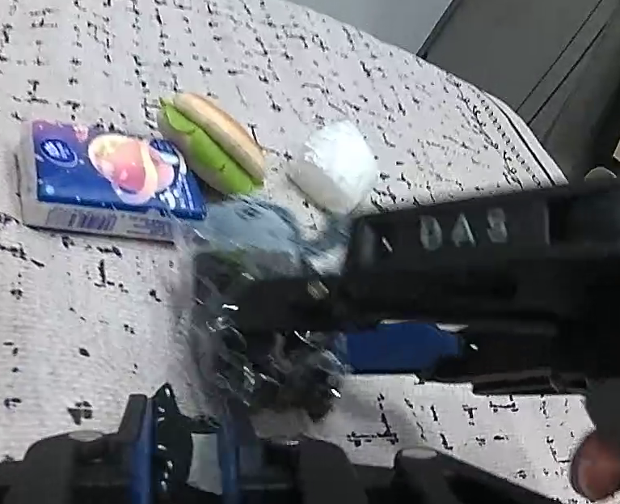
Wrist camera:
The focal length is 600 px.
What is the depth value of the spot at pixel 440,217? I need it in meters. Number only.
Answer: 0.131
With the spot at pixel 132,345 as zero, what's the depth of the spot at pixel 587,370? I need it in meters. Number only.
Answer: -0.054
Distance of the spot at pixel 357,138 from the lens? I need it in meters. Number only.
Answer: 0.333
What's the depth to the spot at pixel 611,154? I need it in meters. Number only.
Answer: 0.737
